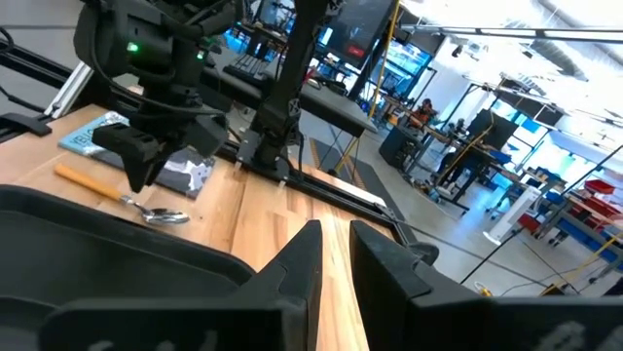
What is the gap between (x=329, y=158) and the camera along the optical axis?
3.52 m

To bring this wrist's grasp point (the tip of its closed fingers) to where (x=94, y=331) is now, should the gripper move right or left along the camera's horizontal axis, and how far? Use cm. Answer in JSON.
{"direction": "left", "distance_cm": 3.4}

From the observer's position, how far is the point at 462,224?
4.33m

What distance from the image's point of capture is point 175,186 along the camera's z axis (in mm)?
520

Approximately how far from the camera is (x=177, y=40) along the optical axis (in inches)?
13.53

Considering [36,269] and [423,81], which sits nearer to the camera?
[36,269]

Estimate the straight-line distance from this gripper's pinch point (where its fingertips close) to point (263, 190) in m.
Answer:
0.56

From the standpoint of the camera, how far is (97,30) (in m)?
0.29

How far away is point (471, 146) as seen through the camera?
162.22 inches

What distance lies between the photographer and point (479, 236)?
4.23m

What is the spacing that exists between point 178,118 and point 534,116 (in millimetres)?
6060

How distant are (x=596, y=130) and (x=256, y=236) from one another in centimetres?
609.8

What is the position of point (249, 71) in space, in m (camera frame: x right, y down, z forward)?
(-0.213, -0.377, 1.117)

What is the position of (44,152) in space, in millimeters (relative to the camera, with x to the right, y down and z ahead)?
(-377, -36, 442)

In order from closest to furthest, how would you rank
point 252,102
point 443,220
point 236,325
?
point 236,325 → point 252,102 → point 443,220

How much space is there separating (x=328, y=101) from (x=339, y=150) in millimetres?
2509

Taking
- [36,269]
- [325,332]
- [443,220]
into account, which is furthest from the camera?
[443,220]

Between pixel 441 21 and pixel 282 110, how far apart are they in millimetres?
5214

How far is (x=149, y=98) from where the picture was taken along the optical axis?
361mm

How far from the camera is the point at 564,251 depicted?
15.798 ft

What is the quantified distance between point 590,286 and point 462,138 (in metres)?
2.21

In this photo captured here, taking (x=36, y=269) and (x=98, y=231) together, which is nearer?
(x=36, y=269)

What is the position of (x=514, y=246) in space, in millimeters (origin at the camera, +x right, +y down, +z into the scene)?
(2915, 969, 4433)

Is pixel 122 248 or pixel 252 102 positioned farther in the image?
pixel 252 102

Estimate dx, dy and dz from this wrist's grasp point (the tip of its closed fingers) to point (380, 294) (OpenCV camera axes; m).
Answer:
(0.006, 0.009, -0.037)

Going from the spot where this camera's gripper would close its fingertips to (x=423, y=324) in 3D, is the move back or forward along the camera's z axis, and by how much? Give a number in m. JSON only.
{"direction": "back", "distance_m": 0.057}

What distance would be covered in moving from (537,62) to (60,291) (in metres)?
6.17
